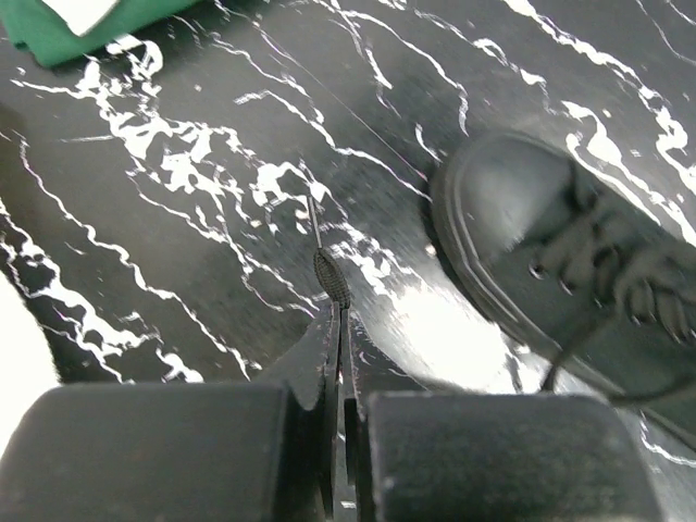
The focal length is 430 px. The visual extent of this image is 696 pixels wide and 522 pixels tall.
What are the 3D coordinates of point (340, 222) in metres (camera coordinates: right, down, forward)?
(-0.005, -0.025, 0.246)

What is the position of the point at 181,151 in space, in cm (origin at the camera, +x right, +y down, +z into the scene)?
(-10.0, -6.7, 25.1)

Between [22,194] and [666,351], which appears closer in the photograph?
[666,351]

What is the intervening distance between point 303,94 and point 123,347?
18.1 cm

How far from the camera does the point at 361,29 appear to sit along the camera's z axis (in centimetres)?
26.0

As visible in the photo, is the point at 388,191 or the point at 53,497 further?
the point at 388,191

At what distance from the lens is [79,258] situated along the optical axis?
24.4 cm

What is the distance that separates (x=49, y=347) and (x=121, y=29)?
19.1cm

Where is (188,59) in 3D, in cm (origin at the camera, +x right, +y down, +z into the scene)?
(-9.9, -12.7, 25.9)

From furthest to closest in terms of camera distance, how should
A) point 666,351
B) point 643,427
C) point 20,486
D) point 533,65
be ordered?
point 533,65 > point 643,427 > point 666,351 > point 20,486

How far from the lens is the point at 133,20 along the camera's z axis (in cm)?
25.1

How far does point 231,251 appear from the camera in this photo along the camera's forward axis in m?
0.244

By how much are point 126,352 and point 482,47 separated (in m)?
0.278

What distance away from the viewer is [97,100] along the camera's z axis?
255 mm

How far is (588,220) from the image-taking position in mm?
193

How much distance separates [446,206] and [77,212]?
0.211m

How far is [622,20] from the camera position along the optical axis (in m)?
0.261

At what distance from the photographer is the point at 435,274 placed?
0.242 meters

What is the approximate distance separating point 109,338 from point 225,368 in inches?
2.70

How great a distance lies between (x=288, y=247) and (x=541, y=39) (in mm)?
201

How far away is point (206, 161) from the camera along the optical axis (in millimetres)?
250

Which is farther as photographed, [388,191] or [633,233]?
[388,191]

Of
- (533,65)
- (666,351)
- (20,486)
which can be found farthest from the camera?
(533,65)
